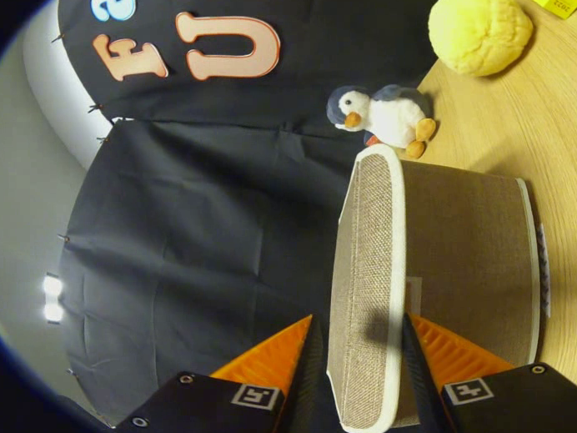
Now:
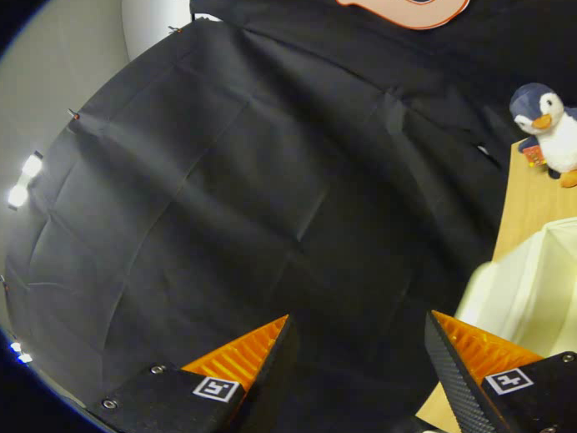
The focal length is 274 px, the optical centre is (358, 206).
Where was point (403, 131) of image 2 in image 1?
[306, 156]
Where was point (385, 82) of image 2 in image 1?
[273, 123]
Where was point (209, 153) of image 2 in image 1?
[170, 231]
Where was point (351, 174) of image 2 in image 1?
[278, 210]
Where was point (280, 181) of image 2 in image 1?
[227, 235]
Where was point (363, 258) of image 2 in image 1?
[316, 273]
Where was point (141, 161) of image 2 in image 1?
[127, 253]
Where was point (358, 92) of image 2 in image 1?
[257, 140]
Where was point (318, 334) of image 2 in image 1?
hidden
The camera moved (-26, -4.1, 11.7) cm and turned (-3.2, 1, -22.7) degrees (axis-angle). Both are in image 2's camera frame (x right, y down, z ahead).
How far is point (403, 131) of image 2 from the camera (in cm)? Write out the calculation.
In image 1: (306, 156)
Lens distortion: too large to triangulate
Estimated depth ≈ 85.9 cm
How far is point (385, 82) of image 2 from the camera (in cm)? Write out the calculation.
In image 1: (273, 123)
Lens distortion: too large to triangulate
Estimated depth ≈ 83.9 cm
